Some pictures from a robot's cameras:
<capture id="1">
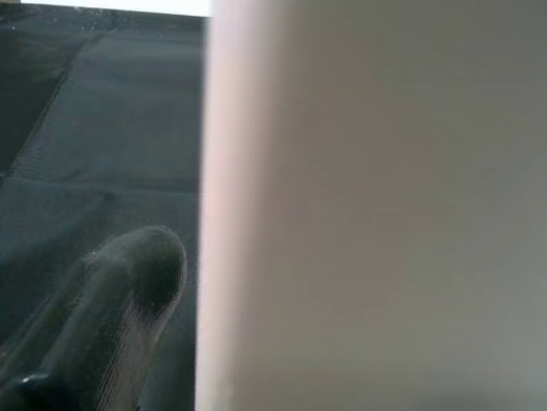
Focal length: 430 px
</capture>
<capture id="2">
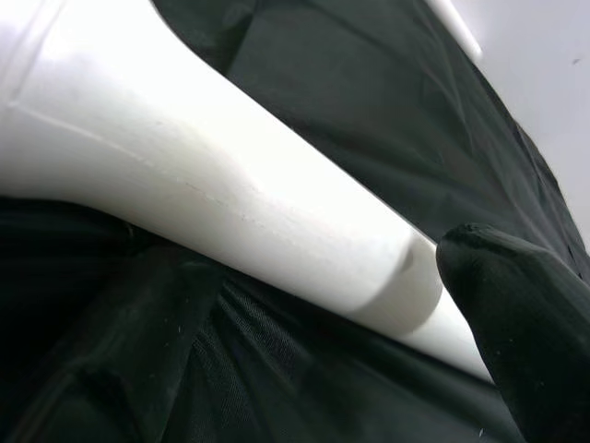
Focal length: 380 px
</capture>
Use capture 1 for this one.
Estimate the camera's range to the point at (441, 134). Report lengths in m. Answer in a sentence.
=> The depth is 0.037 meters.
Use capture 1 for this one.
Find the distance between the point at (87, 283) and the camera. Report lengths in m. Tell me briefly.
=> 0.064 meters or so.
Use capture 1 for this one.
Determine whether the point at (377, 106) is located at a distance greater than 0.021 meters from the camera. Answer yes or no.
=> Yes
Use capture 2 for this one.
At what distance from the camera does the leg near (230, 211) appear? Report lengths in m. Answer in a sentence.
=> I'd say 0.078 meters.
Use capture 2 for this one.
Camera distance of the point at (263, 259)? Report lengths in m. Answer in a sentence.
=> It's roughly 0.084 meters from the lens.
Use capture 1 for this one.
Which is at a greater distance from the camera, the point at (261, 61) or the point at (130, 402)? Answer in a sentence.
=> The farther one is the point at (130, 402).
